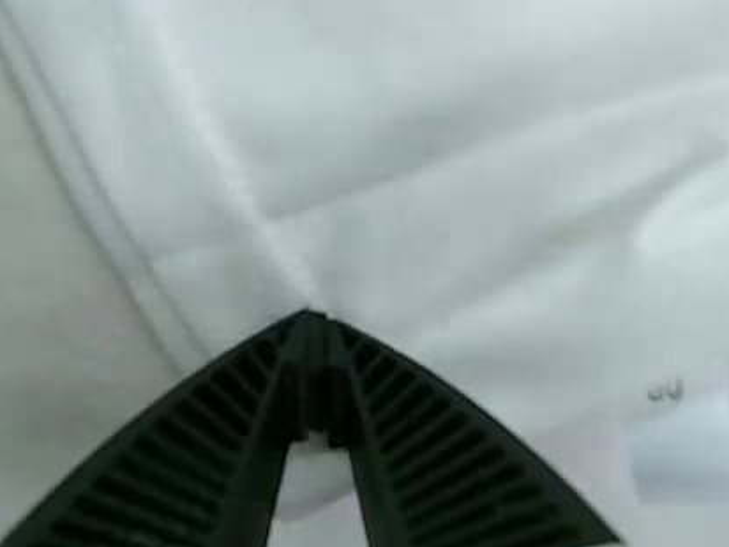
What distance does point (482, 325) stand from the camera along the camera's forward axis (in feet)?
0.432

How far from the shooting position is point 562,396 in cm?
13.5

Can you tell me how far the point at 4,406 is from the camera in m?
0.132

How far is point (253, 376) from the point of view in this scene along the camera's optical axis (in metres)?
0.113

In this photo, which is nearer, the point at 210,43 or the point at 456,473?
the point at 456,473

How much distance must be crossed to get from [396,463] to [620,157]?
0.064 m

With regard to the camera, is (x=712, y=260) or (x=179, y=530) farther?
(x=712, y=260)

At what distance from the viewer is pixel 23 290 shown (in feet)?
0.409

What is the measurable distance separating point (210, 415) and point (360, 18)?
61mm

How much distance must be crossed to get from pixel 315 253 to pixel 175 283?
0.073ft

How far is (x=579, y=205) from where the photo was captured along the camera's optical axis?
0.422 feet

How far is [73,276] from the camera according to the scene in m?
0.123

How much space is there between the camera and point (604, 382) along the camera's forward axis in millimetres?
133

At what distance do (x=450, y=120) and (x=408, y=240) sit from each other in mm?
20

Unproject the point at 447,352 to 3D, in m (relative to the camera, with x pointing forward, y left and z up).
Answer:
(0.133, -0.014, -0.013)

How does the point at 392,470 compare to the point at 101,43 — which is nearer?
the point at 392,470

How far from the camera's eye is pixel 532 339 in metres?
0.131

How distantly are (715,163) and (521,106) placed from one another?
3.3 cm

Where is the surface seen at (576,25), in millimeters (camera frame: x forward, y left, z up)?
(117, -31, 37)

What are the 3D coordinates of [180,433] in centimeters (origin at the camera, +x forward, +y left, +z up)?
(9.8, 2.2, -1.9)

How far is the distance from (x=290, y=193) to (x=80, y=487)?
5.4cm
